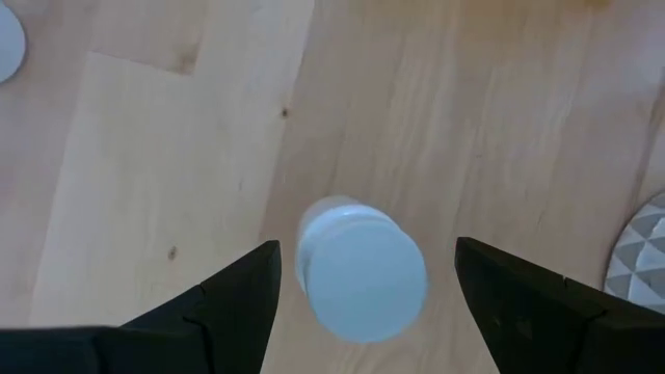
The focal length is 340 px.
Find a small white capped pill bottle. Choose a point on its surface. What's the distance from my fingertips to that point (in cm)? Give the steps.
Where the fingertips would meet: at (366, 249), depth: about 11.0 cm
Small white capped pill bottle: at (362, 269), depth: about 9.6 cm
Forward = object depth - fingertip depth = 9.6 - 11.0 = -1.4 cm
Right of the fingertips: about -0.2 cm
Down from the fingertips: about 0.4 cm
Straight-line distance = sqrt(forward^2 + right^2 + down^2) = sqrt((-1.4)^2 + (-0.2)^2 + 0.4^2) = 1.5 cm
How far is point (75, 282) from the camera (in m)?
0.156
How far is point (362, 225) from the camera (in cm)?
9.8
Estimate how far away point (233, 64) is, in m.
0.159
